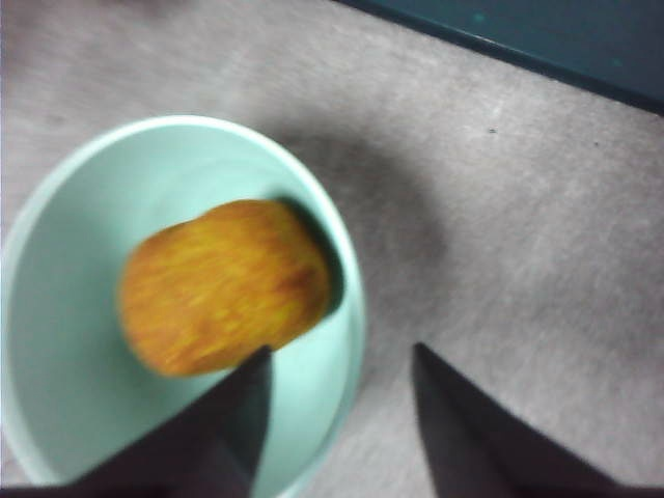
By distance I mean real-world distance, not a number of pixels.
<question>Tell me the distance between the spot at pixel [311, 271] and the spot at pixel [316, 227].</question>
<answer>1.8 cm</answer>
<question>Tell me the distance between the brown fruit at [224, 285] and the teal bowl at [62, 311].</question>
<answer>6.0 cm</answer>
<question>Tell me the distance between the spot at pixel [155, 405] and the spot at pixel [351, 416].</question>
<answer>7.1 cm</answer>
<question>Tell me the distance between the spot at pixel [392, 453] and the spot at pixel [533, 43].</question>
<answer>15.4 cm</answer>
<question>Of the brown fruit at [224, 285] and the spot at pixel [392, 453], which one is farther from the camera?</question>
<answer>the spot at pixel [392, 453]</answer>
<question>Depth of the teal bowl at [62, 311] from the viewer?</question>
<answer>15.7 cm</answer>
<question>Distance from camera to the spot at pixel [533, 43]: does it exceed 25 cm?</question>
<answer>nope</answer>
